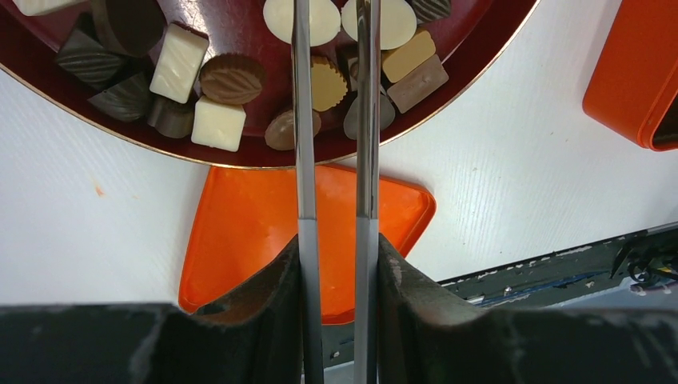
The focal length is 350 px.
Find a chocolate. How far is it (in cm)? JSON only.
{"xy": [232, 76], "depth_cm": 18.6}
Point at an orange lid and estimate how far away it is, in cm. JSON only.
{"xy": [245, 215], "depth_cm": 26.5}
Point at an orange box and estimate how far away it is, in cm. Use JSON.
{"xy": [629, 98], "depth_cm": 23.4}
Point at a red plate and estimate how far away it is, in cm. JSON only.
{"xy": [476, 31], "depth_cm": 20.9}
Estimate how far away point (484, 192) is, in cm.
31.4
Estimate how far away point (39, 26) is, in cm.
16.6
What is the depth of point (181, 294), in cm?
29.8
